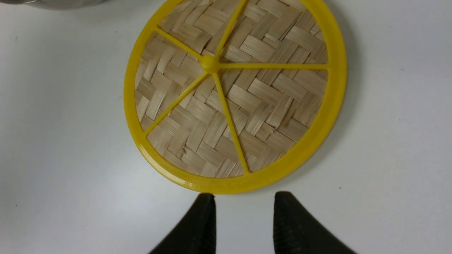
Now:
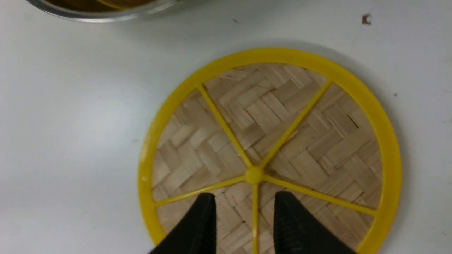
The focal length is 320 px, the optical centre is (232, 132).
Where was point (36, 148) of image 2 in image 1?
[43, 136]
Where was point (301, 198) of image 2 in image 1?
[256, 74]
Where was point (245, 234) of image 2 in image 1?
[220, 122]
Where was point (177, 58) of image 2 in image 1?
[136, 21]
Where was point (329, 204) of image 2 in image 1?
[283, 70]
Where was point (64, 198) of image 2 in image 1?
[73, 167]
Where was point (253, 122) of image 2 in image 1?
[201, 31]
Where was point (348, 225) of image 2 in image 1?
[304, 82]
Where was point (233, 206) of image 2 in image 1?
[205, 102]
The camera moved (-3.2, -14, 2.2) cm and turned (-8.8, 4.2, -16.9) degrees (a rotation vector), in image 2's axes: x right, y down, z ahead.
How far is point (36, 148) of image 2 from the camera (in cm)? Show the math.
Match in image 1: (43, 136)
Lens distortion: small
Without the rotation = (43, 136) rotated by (8.8, -4.2, 16.9) degrees = (20, 23)
Shift in y = 23 - 148 = -125 px
Pixels from centre = 23 - 132 = -109 px
Depth = (focal length * move down - pixels from centre * move ahead) / shift = (320 * (-14) - (-109) * 2.2) / (-125) = (-4480 - (-239.8)) / (-125) = -4240.2 / (-125) = 33.9 cm
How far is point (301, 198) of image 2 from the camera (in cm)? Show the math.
Match in image 1: (256, 74)
Lens distortion: small
Without the rotation = (256, 74) rotated by (8.8, -4.2, 16.9) degrees = (257, 29)
Shift in y = 29 - 198 = -169 px
Pixels from centre = 29 - 132 = -103 px
Depth = (focal length * move down - pixels from centre * move ahead) / shift = (320 * (-14) - (-103) * 2.2) / (-169) = (-4480 - (-226.6)) / (-169) = -4253.4 / (-169) = 25.2 cm
